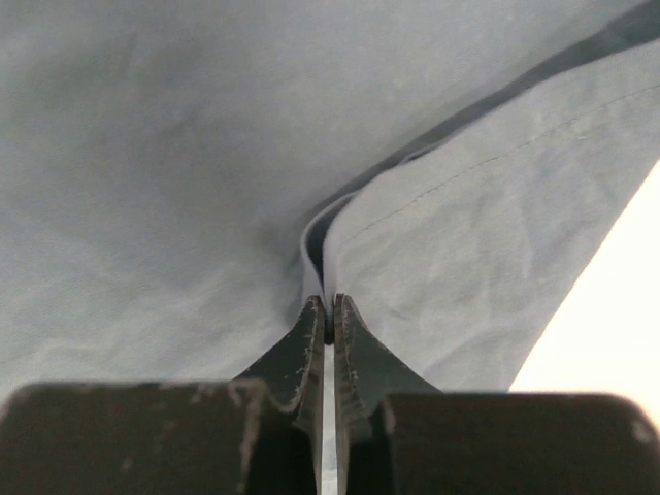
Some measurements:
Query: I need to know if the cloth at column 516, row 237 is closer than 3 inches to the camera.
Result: No
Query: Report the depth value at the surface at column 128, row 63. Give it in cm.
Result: Roughly 12.6 centimetres from the viewpoint.
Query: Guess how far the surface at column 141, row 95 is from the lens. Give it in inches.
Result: Somewhere near 5.1 inches.
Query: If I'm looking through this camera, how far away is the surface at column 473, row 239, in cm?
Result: Maybe 16.2 centimetres.
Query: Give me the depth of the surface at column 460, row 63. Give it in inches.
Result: 5.4 inches, roughly.
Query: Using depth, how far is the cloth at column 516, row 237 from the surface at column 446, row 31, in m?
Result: The distance is about 0.076 metres.
